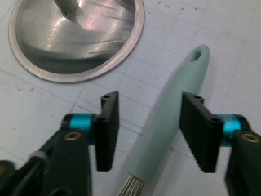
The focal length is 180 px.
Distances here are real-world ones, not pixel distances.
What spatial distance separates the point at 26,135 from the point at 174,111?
0.439ft

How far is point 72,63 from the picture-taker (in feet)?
0.568

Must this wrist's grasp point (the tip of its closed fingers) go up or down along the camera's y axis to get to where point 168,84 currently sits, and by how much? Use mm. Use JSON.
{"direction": "up", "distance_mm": 19}

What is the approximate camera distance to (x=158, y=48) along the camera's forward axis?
0.575 feet

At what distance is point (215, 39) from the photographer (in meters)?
0.173

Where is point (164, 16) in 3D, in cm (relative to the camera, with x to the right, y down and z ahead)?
(3.6, -8.6, 18.5)

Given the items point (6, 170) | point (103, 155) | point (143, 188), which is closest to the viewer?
point (6, 170)

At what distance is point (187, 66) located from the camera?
0.158 m

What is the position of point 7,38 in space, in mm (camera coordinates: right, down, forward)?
(-134, -65, 192)

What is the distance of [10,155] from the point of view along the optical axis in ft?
0.516

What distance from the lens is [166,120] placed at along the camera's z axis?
5.65 inches

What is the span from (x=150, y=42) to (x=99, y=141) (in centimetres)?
13.0

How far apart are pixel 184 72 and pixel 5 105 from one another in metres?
0.173

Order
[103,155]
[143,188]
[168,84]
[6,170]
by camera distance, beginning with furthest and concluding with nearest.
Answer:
1. [168,84]
2. [143,188]
3. [103,155]
4. [6,170]

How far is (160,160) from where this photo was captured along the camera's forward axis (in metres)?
0.139

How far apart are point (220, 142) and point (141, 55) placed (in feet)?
0.399

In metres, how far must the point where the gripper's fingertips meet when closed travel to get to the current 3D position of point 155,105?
0.049

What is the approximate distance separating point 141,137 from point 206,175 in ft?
0.196

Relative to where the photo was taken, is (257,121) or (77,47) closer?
(257,121)

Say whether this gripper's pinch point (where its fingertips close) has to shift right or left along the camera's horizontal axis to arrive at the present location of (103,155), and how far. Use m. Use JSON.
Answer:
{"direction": "left", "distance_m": 0.024}

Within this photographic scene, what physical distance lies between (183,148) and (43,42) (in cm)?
17.0

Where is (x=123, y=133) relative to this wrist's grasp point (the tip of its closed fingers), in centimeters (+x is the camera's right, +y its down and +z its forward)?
(-1.8, 2.5, 4.3)

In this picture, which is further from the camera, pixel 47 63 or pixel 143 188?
pixel 47 63

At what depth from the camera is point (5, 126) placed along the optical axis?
0.165m

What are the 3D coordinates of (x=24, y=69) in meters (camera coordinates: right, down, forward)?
(-0.108, -0.030, 0.180)

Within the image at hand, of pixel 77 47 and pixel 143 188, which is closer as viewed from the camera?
pixel 143 188

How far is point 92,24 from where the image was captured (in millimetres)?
182
